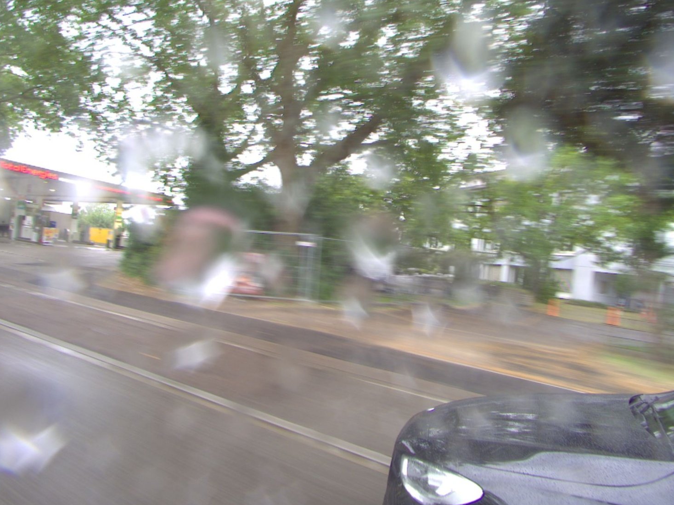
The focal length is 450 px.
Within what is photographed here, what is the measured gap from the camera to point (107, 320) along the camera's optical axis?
825 centimetres

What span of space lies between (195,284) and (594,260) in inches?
1407

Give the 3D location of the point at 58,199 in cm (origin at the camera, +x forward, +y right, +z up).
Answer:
(5340, -3340, 609)

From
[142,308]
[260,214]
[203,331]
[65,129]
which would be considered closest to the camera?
[203,331]

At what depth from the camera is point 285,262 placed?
14.1m

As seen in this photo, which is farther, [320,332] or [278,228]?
[278,228]

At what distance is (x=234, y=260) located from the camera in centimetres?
1275

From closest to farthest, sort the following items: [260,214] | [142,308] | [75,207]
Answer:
[142,308] → [260,214] → [75,207]

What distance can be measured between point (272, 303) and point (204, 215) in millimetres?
3726

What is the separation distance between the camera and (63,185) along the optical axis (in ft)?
125

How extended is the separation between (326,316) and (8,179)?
38602 mm

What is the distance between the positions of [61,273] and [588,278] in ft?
125

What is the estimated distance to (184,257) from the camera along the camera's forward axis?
578 inches

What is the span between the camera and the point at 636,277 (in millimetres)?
9325

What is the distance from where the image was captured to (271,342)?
25.8ft

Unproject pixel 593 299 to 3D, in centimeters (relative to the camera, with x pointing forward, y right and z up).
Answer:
(3937, 2187, -391)

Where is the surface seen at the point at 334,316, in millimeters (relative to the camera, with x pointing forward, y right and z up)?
(11382, -65, -1568)

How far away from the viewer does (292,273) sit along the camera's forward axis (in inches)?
558

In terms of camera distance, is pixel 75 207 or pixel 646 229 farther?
pixel 75 207

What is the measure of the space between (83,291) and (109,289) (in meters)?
1.05

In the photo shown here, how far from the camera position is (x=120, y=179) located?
100 feet

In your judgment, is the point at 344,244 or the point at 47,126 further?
the point at 47,126

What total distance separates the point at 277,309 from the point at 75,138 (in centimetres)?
2212
